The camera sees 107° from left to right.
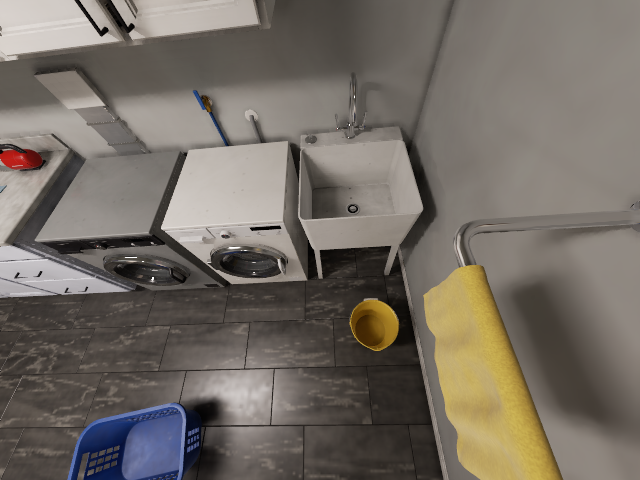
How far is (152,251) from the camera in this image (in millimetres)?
1307

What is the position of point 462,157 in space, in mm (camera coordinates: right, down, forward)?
(537, -311, 900)

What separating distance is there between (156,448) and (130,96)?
1956mm

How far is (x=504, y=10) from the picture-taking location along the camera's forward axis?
648 millimetres

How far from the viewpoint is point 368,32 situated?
0.967m

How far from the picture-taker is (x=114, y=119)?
1241mm

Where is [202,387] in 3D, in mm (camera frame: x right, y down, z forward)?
(-765, 960, 1553)

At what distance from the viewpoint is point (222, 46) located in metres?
0.998

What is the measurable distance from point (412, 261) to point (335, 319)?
0.663m

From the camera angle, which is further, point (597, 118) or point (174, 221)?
point (174, 221)

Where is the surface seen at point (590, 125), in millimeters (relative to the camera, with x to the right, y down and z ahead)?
(513, -217, 452)

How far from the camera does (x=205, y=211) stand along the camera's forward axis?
3.834ft

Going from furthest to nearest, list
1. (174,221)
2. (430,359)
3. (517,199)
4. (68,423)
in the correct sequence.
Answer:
(68,423) > (430,359) > (174,221) > (517,199)

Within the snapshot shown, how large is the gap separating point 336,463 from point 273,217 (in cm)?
138.6

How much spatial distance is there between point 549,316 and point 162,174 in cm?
170.1

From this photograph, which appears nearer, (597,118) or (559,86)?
(597,118)

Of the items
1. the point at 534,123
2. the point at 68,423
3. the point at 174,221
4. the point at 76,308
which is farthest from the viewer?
the point at 76,308

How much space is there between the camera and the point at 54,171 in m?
1.328

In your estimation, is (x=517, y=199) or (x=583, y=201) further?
(x=517, y=199)

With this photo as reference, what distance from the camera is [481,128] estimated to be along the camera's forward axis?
777 millimetres

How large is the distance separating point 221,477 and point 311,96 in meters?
2.103

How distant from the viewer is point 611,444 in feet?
1.476

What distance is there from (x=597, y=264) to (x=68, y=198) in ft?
6.877
